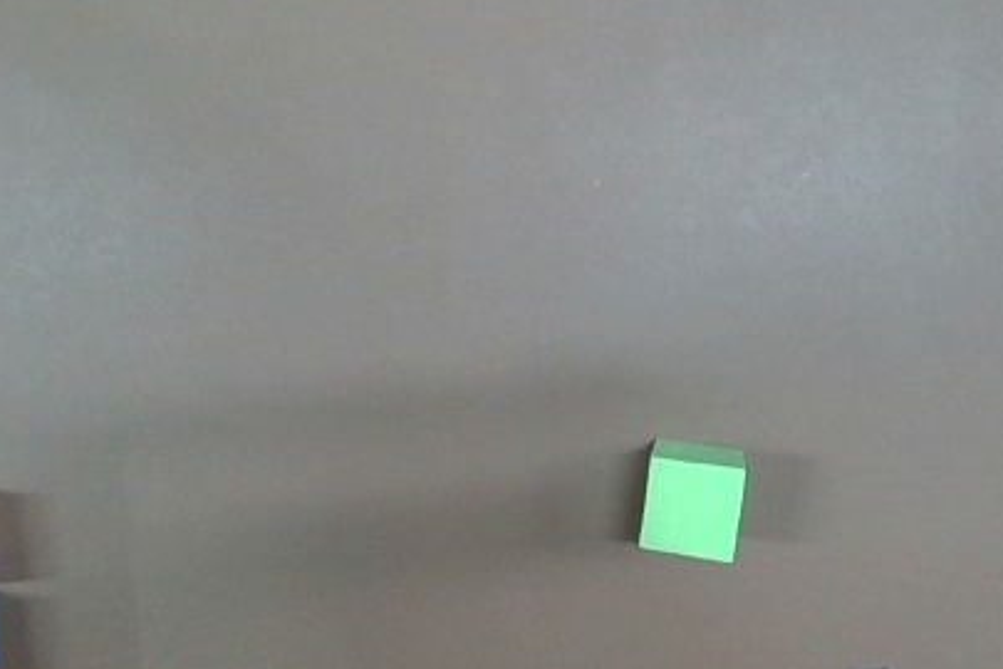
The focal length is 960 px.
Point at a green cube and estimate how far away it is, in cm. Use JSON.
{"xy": [692, 481], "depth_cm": 59.7}
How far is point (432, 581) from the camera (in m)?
0.665
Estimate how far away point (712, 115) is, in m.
0.628
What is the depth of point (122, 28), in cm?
63.6
